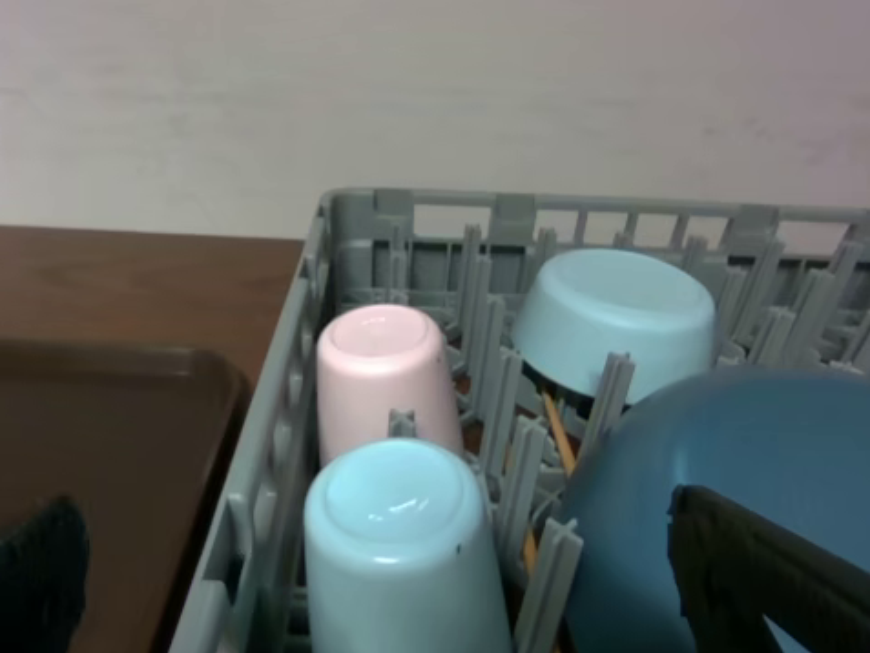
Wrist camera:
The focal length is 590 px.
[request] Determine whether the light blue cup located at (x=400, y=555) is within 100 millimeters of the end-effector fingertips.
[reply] Yep
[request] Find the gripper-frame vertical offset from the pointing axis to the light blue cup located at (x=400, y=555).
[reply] Down: 57 millimeters
